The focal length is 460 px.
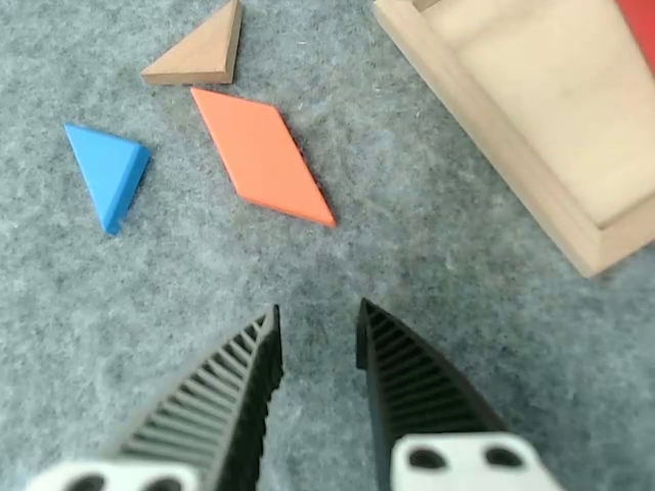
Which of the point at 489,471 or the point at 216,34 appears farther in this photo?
the point at 216,34

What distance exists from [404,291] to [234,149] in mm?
79

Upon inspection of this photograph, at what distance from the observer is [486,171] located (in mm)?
163

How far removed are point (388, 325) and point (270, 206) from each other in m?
0.07

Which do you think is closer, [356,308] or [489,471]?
[489,471]

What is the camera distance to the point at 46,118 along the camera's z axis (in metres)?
0.18

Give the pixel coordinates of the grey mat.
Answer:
(430, 266)

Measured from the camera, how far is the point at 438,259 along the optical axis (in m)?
0.16

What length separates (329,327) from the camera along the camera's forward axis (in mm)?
160

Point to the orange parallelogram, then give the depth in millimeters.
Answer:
[261, 153], 168 millimeters

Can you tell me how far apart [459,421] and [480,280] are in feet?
0.26

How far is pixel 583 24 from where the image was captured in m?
0.17

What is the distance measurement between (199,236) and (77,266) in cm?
4.7

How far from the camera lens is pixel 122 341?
0.548 feet

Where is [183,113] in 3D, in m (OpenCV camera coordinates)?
(-0.051, -0.049, 0.180)

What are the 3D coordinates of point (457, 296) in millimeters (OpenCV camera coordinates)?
(48, 19, 157)

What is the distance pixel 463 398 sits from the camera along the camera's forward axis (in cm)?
8.9

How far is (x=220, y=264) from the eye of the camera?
168mm
